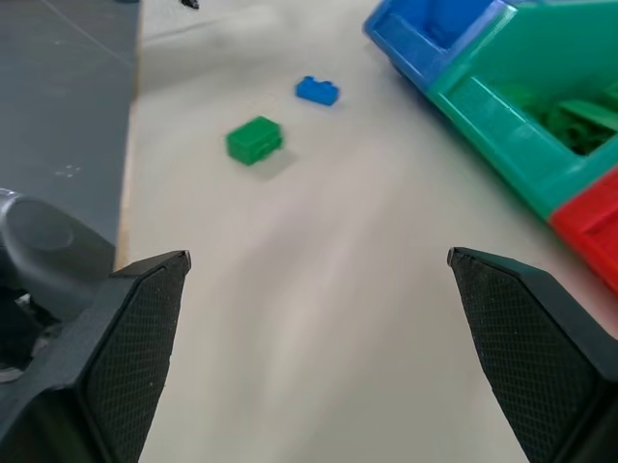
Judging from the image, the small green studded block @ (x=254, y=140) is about 0.036 metres long.
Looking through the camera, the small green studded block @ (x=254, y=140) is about 0.229 metres away.
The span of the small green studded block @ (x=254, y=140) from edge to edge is 0.023 metres.
